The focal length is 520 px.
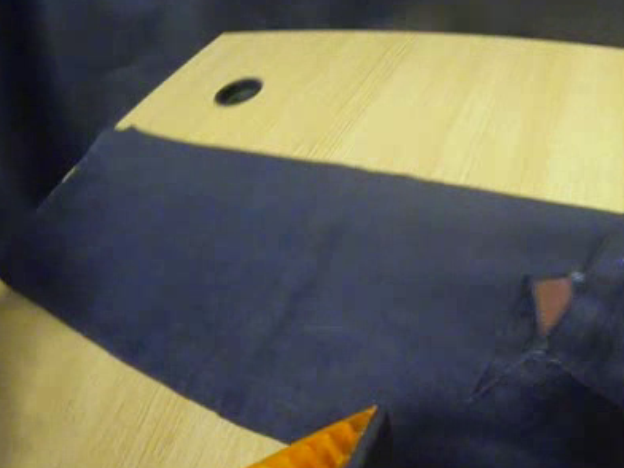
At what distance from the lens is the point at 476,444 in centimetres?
22.1

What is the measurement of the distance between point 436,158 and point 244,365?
9.15 inches

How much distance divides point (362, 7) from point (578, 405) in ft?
1.70

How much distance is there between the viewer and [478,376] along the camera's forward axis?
0.25 m

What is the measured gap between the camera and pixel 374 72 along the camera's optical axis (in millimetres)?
515

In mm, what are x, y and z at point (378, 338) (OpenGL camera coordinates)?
(35, -68, -286)

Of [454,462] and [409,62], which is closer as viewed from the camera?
[454,462]

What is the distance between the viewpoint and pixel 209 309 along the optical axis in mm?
338

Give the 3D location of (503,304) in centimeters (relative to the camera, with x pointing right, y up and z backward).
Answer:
(10.8, -4.8, -27.6)

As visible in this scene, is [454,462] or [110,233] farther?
[110,233]

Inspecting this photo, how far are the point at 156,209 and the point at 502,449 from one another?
13.48 inches

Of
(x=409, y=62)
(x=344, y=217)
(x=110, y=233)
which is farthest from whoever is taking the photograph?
(x=409, y=62)

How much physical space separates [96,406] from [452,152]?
349 mm

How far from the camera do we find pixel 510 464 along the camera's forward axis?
0.686 ft

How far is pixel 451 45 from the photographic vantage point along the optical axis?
51.9cm

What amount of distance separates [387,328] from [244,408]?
101 millimetres

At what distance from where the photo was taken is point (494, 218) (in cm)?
32.6

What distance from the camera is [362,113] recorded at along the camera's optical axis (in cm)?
46.2

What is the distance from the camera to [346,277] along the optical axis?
32.5 cm

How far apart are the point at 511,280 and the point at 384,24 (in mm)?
408

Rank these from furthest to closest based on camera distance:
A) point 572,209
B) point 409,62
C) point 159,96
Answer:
1. point 159,96
2. point 409,62
3. point 572,209

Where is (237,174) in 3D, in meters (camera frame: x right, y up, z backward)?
(-0.066, 0.056, -0.439)

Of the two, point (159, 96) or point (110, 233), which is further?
point (159, 96)
